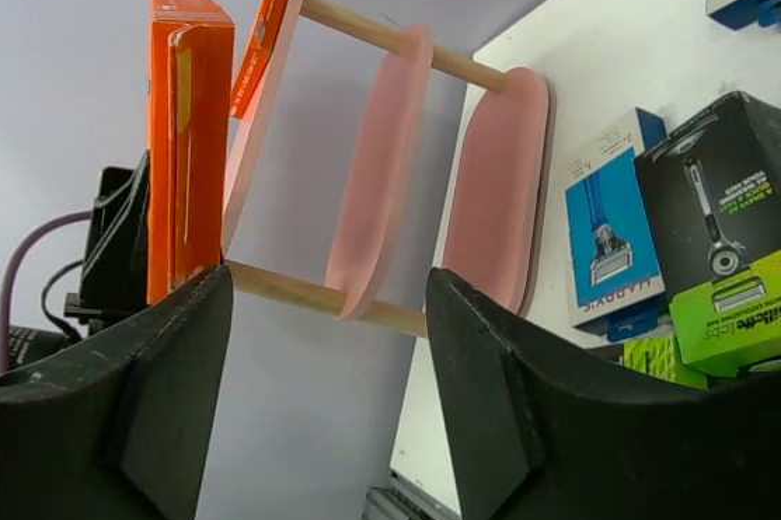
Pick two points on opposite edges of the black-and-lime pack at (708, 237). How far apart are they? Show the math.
Real span: about 19.5 cm
Edges: (708, 107), (708, 372)
Apparent span = 372 - 107 = 265 px
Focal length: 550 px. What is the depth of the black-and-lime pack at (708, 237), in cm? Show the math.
Depth = focal length * real span / apparent span = 550 * 19.5 / 265 = 40.5 cm
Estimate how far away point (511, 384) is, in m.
0.077
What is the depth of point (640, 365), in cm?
40.1
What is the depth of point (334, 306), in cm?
62.7
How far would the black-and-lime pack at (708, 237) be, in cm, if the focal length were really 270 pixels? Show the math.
Depth = focal length * real span / apparent span = 270 * 19.5 / 265 = 19.9 cm
